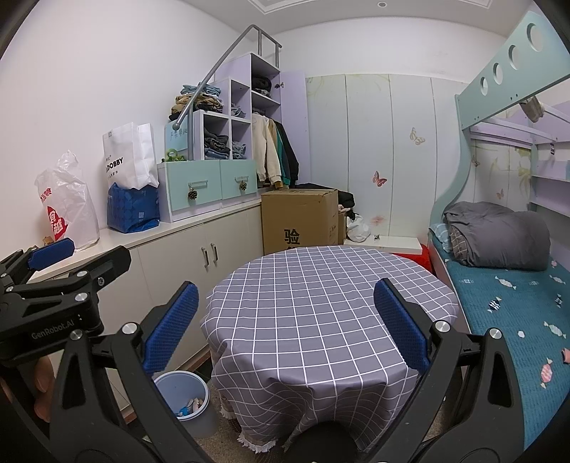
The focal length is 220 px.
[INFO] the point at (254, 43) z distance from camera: 184 cm
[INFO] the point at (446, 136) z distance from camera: 139 cm
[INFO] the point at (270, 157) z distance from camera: 156 cm
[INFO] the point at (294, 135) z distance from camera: 190 cm
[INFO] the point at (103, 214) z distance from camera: 89 cm
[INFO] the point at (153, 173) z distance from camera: 86 cm
